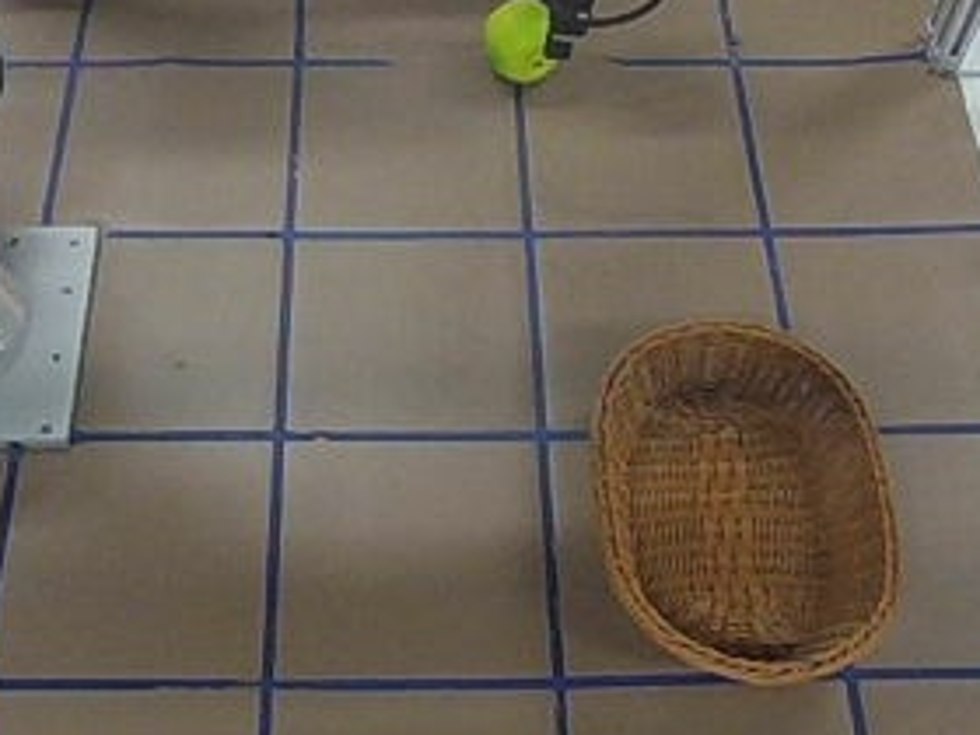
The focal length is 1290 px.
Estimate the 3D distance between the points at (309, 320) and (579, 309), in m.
0.262
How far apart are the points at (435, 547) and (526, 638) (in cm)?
11.5
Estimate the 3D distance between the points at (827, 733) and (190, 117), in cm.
89.9
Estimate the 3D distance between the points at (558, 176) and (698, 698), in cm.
58.0
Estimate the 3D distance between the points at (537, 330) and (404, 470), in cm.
20.3
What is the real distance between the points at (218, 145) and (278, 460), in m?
0.397
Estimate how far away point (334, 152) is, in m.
1.358
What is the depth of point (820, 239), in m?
1.297
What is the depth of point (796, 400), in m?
1.155
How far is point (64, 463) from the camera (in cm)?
117.6
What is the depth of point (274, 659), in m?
1.078
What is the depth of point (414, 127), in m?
1.378
